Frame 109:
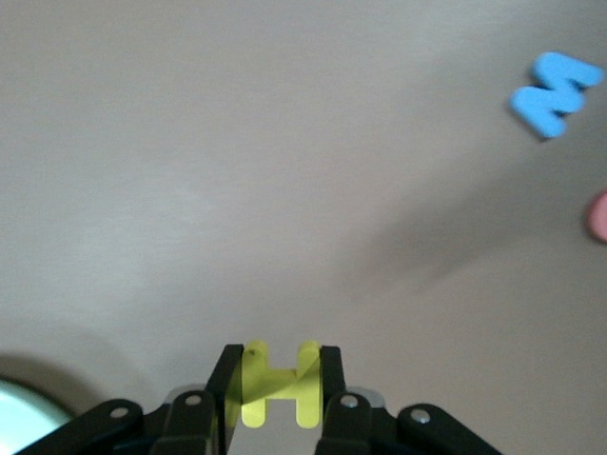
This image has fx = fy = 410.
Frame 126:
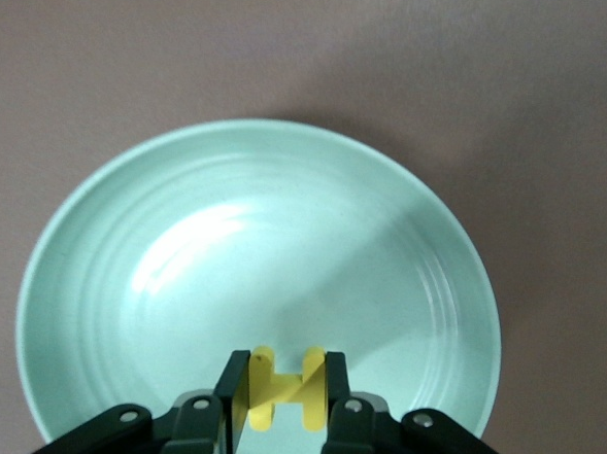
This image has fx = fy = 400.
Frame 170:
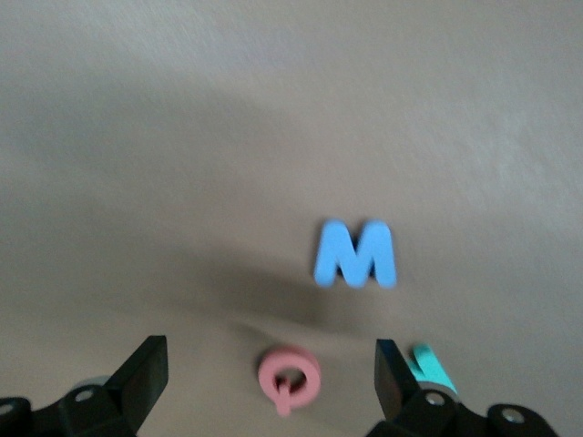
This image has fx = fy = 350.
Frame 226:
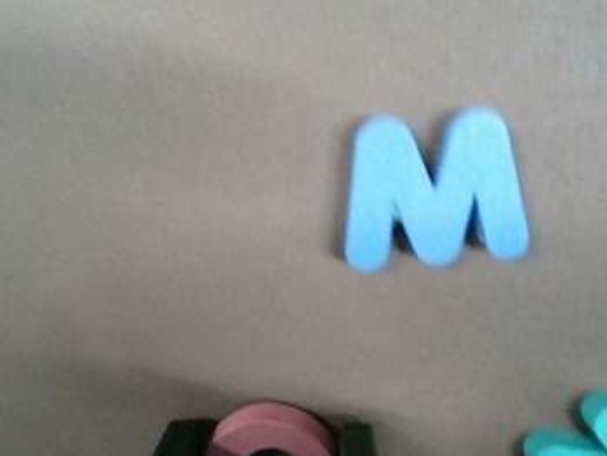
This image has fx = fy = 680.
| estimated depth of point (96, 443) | 6.2 in |
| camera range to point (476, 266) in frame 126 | 5.9 in |
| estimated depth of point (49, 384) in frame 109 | 11.5 in |
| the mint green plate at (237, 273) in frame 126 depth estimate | 7.1 in |
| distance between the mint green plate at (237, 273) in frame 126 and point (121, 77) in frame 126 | 3.8 in |
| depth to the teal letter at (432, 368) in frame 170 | 7.0 in |
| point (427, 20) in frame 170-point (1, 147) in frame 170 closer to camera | point (427, 20) in frame 170 |
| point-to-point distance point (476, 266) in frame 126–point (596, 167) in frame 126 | 3.1 in |
